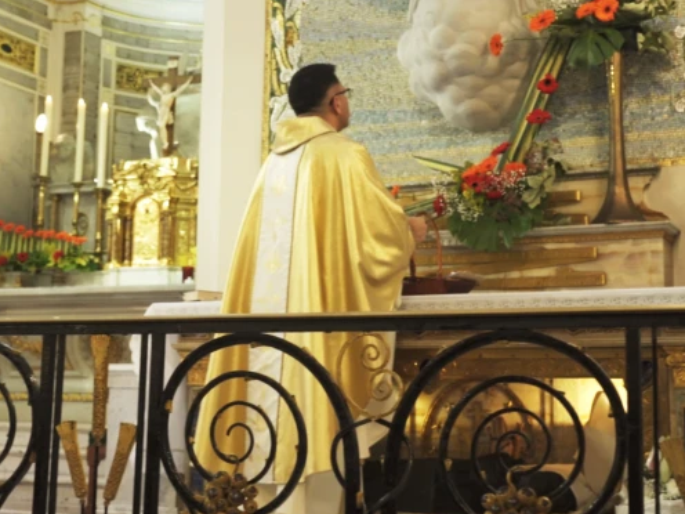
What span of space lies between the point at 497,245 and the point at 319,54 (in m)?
1.84

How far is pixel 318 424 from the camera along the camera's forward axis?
15.3 ft

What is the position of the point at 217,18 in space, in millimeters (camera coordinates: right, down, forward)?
(-801, -1526, 7686)

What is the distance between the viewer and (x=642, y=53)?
6.52 meters

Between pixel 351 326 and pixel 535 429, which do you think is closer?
pixel 351 326

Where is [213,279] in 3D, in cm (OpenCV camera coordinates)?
(-79, 14, 737)

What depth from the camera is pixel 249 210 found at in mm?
5284

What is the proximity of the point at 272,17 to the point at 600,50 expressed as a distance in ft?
7.26

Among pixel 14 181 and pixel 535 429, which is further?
pixel 14 181

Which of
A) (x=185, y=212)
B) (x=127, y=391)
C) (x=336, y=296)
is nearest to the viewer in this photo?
(x=336, y=296)

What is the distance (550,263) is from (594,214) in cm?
38

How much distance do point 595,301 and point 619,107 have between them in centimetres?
157

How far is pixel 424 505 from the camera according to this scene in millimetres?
5400

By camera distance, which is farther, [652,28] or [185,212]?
[185,212]

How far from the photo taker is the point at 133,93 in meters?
11.6

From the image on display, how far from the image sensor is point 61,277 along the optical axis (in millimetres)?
9774

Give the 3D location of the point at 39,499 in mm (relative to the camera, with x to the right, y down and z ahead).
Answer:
(-845, 676, 3336)

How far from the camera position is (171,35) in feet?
38.6

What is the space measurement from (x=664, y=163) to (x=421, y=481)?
7.21 ft

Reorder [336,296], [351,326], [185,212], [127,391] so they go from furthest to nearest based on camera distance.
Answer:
1. [185,212]
2. [127,391]
3. [336,296]
4. [351,326]

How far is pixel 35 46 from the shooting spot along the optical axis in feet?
36.7

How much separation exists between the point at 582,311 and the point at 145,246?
7490 millimetres

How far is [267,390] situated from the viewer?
487cm
